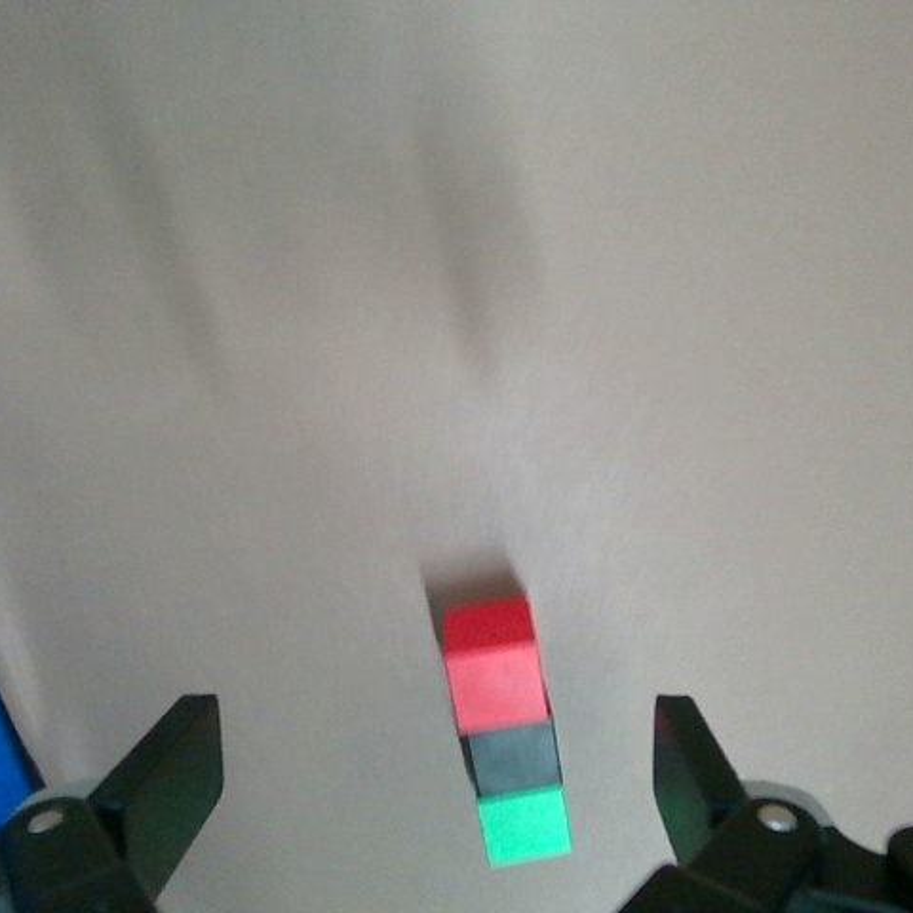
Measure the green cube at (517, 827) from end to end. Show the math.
True size ~ 3.2 cm
Endpoints: (484, 833), (566, 819)
Apparent size = sqrt((566 - 484)**2 + (833 - 819)**2) = 83 px
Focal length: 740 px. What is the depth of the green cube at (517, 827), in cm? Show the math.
Depth = focal length * true size / apparent size = 740 * 3.2 / 83 = 28.5 cm
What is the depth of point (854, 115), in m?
0.25
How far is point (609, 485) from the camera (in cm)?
29.2
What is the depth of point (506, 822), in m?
0.28
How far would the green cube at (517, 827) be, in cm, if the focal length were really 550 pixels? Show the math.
Depth = focal length * true size / apparent size = 550 * 3.2 / 83 = 21.2 cm
